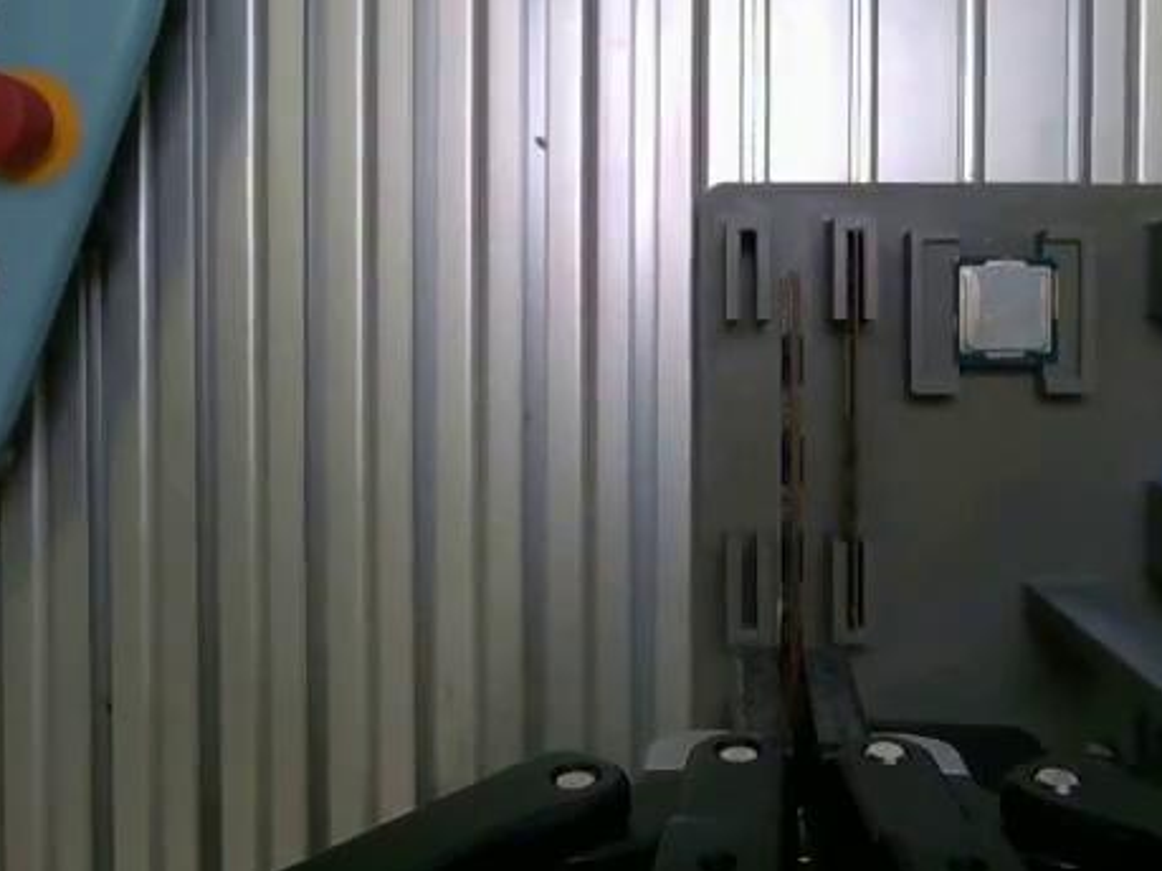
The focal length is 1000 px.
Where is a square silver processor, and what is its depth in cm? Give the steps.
Location: (1006, 294)
Edge pixels: (1006, 259), (1006, 360)
Size in the image = 360 − 259 = 101 px
True size ≈ 3.5 cm
Depth = focal length × true size / size in the image = 1000 × 3.5 / 101 = 34.7 cm
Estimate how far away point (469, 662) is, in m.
0.362
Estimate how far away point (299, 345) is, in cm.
35.8
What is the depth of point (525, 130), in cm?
35.9
